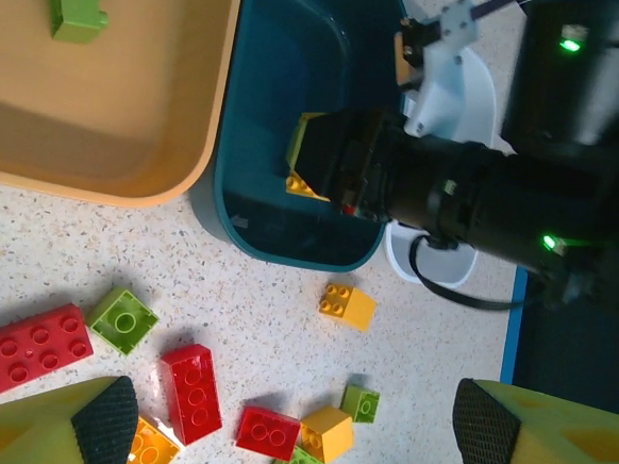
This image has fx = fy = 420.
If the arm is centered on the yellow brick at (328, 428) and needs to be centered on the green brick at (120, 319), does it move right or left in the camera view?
left
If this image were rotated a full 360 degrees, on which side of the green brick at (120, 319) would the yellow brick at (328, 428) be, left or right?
right
